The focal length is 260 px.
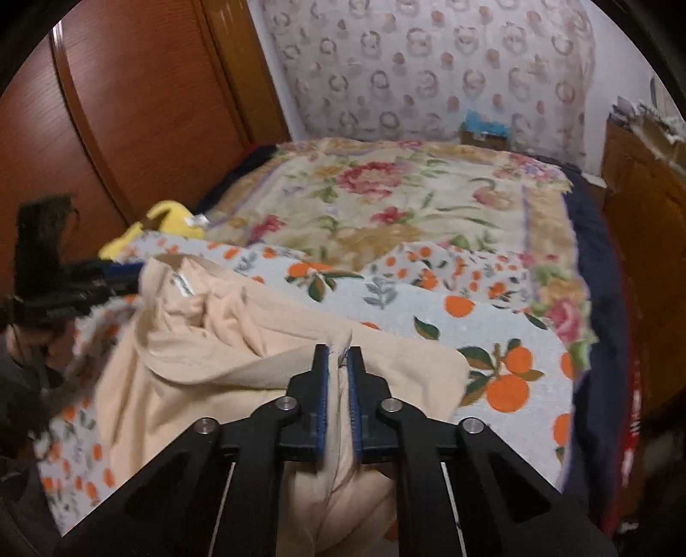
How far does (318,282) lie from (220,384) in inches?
4.39

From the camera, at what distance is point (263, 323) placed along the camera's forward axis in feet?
0.54

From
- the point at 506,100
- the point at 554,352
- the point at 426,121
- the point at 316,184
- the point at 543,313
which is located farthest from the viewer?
the point at 426,121

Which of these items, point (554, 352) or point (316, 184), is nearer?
point (554, 352)

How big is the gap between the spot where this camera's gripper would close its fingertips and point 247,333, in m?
0.06

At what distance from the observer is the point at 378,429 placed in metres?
0.07

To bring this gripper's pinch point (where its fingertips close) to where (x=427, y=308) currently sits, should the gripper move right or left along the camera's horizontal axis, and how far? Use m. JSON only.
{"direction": "right", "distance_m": 0.061}

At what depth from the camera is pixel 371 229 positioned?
2.214 ft

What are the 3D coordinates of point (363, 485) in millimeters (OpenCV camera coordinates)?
(11, 78, 81)

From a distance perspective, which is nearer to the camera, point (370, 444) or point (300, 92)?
point (370, 444)

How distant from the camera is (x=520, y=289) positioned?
0.45 m

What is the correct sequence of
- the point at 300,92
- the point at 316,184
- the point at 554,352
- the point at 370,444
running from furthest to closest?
the point at 300,92, the point at 316,184, the point at 554,352, the point at 370,444

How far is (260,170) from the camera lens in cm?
108.5

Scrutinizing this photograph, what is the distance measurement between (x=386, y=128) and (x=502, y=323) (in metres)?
1.95

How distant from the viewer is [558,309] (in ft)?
1.27

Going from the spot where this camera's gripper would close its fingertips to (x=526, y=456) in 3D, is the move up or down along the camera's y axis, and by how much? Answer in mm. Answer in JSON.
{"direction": "down", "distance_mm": 55}

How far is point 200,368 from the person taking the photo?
5.16 inches

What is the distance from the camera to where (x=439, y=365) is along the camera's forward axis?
0.13 metres

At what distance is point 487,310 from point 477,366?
0.04 metres

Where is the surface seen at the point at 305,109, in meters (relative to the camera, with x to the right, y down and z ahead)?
(-0.244, -1.438, 1.819)

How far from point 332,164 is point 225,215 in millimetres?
513

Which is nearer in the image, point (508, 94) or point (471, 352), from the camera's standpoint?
point (471, 352)

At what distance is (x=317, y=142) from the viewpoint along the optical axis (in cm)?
122.0

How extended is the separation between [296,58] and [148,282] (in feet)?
7.08

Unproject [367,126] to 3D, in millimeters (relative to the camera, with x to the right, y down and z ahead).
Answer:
(241, -1187, 1729)

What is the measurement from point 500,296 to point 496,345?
38.6 cm

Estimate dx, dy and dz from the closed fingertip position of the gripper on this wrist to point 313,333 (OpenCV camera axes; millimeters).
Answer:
(-14, -7, 26)
